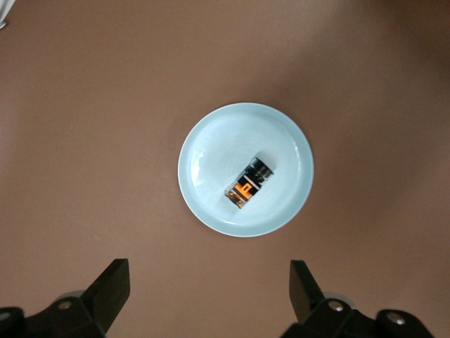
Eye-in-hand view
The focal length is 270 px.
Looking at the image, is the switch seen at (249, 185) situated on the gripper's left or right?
Right.
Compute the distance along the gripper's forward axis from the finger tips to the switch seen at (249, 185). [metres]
0.199m.
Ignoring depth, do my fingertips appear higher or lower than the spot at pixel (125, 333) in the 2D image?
Higher.
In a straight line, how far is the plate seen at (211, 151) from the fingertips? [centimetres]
23.3cm.
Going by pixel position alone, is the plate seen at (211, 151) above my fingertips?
Yes.
